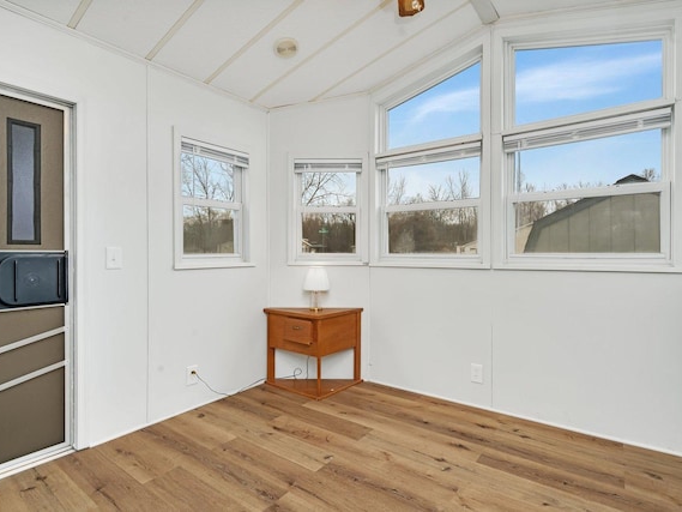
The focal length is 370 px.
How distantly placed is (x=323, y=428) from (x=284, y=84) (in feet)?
8.33

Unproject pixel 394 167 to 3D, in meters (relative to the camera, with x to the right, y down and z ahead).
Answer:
(0.47, -0.76, 3.22)

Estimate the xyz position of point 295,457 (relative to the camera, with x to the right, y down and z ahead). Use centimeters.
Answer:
(-25, 112, 209)

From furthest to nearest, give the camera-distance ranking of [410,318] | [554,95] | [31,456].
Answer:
[410,318]
[554,95]
[31,456]

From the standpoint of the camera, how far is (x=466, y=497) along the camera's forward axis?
5.69 feet

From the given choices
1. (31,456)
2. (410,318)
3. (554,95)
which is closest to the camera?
(31,456)

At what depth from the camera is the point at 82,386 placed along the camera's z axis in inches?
86.7

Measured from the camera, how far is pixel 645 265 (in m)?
2.14

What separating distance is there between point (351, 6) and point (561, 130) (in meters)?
1.52

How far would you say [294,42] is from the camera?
248 cm

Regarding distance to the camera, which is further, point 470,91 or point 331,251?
point 331,251

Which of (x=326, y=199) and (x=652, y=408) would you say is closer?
(x=652, y=408)

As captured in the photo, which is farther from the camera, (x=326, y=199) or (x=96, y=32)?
(x=326, y=199)

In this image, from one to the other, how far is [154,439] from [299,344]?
45.1 inches

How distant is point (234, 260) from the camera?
10.3 ft

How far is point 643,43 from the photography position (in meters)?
2.23

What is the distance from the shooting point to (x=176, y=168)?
264 cm

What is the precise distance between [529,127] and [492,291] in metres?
1.14

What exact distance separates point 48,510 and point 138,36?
250 cm

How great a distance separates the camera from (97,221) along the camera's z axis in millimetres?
2258

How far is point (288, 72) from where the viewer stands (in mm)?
2801

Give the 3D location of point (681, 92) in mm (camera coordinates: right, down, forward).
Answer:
(1865, -893, 2023)

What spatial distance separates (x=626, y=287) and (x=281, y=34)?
8.58ft
